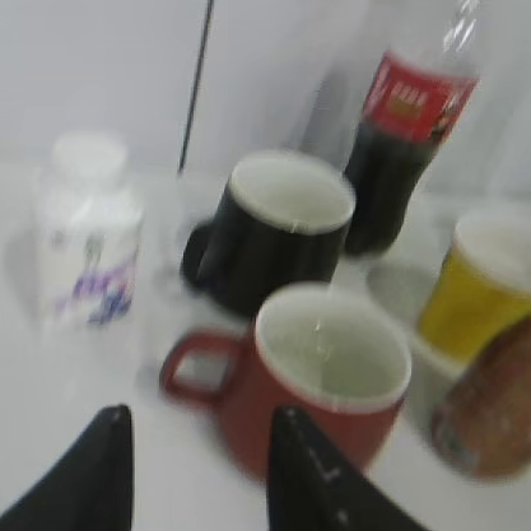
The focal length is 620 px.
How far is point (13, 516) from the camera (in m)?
0.079
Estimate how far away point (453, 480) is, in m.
0.356
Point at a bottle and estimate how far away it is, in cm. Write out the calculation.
Pixel: (425, 78)
Edge pixels: (364, 102), (442, 140)
Span in the image = sqrt((442 - 364)**2 + (140 - 102)**2) = 87 px
Physical span ~ 5.6 cm
Depth = focal length * physical span / span in the image = 620 * 5.6 / 87 = 39.9 cm
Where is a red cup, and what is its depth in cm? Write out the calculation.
Pixel: (321, 352)
Edge pixels: (231, 447), (367, 302)
Span in the image = sqrt((367 - 231)**2 + (447 - 302)**2) = 199 px
Physical span ~ 10.5 cm
Depth = focal length * physical span / span in the image = 620 * 10.5 / 199 = 32.7 cm
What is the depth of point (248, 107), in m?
0.504
